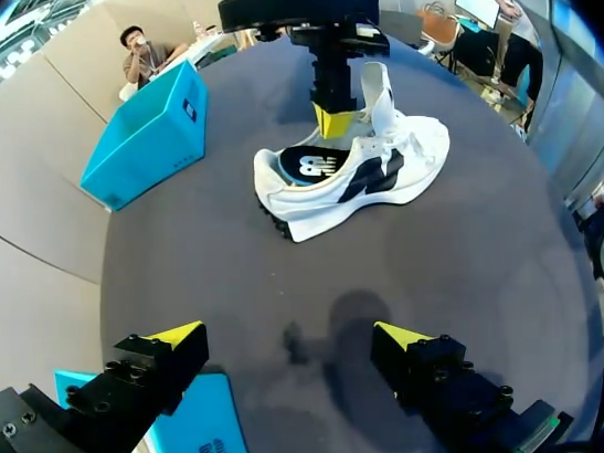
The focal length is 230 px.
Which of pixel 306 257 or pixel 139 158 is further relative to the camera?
pixel 139 158

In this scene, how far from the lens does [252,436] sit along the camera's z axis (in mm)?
202

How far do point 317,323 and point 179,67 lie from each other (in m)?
0.757

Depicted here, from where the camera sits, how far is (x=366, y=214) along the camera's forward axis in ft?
0.997

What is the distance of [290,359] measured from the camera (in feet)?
0.802

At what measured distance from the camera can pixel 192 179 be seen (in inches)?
16.82

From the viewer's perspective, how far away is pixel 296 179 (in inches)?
9.71

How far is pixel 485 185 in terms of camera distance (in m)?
0.275

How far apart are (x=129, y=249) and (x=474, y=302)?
60.6 centimetres

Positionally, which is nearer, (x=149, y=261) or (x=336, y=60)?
(x=336, y=60)

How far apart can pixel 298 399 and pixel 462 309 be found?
22.2 cm

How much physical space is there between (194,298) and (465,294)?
1.215ft

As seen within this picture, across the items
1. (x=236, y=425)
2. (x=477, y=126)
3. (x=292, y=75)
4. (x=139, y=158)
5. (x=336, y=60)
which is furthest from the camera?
(x=292, y=75)

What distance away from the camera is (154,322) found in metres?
0.308

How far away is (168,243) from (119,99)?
2411mm

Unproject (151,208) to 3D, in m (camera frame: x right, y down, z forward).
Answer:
(-0.322, -0.043, 0.429)

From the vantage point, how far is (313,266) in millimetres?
291

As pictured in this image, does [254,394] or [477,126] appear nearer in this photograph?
[254,394]

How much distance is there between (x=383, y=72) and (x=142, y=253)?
1.587ft

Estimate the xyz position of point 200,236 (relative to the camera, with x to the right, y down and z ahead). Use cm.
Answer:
(-16.6, 1.6, 35.7)

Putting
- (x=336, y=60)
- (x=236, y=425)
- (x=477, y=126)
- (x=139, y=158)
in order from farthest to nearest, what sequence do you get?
(x=139, y=158)
(x=477, y=126)
(x=236, y=425)
(x=336, y=60)

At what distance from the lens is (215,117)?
0.515 meters

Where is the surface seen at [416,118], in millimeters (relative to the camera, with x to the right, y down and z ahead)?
(160, -150, 271)
